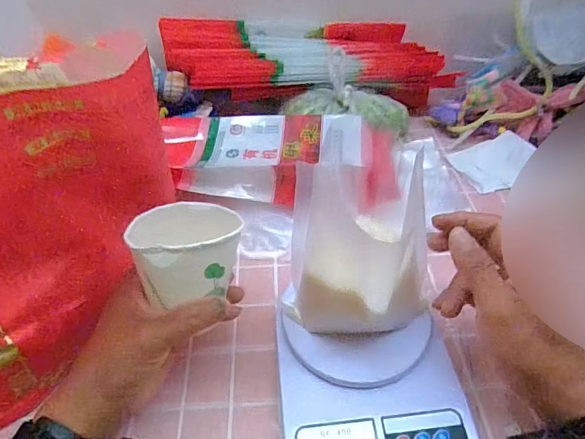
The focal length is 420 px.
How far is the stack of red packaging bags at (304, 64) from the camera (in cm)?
55.8
